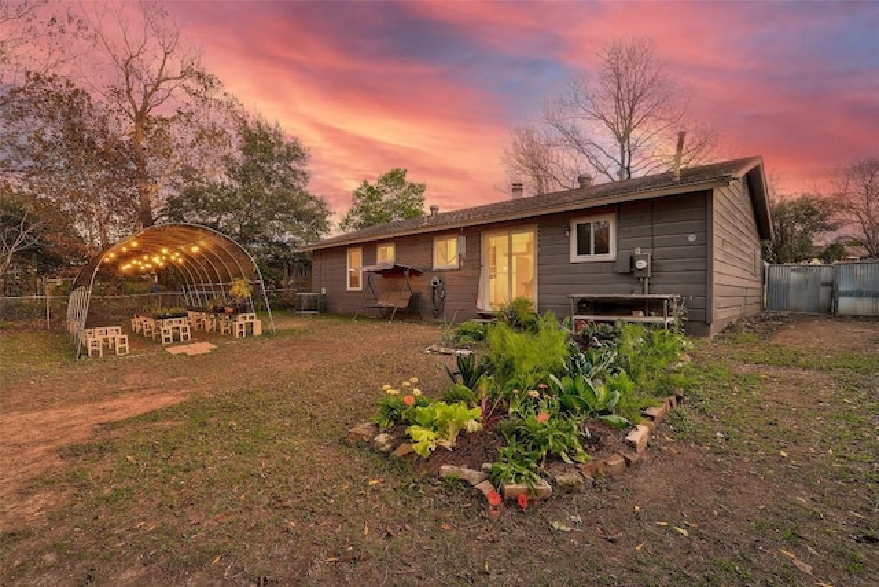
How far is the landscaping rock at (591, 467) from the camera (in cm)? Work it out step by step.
Edge pixels: (579, 470), (604, 462)
Actual size ≈ 15.8 cm
Size in the image = √((604 - 579)² + (470 - 462)²) = 26 px
Focal length ≈ 420 px
Distance from the camera = focal length · actual size / size in the image = 420 · 15.8 / 26 = 255.2 cm
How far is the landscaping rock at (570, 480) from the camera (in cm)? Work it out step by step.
Edge pixels: (550, 480), (586, 480)
Actual size ≈ 19.9 cm
Size in the image = 586 - 550 = 36 px
Distance from the camera = focal length · actual size / size in the image = 420 · 19.9 / 36 = 232.2 cm
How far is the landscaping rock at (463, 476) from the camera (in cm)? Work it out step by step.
Edge pixels: (438, 469), (487, 478)
Actual size ≈ 29.1 cm
Size in the image = √((487 - 438)² + (478 - 469)²) = 50 px
Distance from the camera = focal length · actual size / size in the image = 420 · 29.1 / 50 = 244.4 cm
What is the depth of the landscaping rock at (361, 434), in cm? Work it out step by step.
Edge pixels: (347, 433), (378, 432)
Actual size ≈ 23.2 cm
Size in the image = √((378 - 347)² + (433 - 432)²) = 31 px
Distance from the camera = focal length · actual size / size in the image = 420 · 23.2 / 31 = 314.3 cm
